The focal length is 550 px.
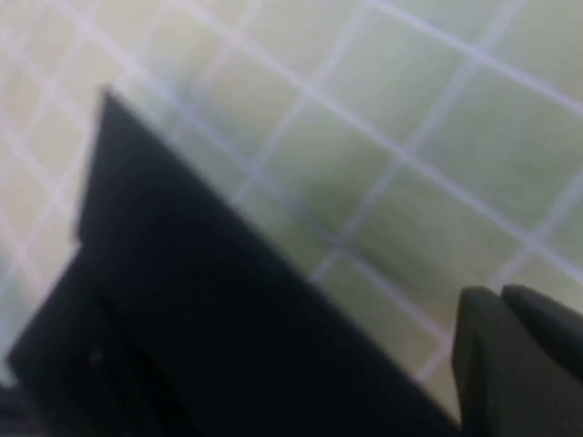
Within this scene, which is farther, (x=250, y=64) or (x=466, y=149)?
(x=250, y=64)

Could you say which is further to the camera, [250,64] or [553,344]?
[250,64]

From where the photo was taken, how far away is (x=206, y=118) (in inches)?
9.42

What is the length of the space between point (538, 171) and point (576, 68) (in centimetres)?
3.3

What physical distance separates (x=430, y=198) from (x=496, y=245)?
0.086 feet

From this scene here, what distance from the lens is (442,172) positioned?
0.183 m

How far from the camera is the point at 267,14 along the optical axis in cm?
23.0

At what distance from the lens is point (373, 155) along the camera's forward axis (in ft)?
0.646

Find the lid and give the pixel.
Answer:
(182,300)

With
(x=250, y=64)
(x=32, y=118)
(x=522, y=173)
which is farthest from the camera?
(x=32, y=118)

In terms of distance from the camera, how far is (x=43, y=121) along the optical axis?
29.8 cm

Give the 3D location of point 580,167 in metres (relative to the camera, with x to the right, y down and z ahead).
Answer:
(0.085, -0.018, 0.163)

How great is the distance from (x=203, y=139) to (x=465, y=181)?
11.3 cm

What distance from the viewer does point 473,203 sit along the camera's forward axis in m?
0.177

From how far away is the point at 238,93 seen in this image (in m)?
0.232

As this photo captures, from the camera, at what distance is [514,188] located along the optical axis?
17.1 centimetres

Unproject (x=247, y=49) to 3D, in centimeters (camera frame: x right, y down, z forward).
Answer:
(-1.8, -7.6, 23.3)

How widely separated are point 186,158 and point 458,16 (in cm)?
12.2
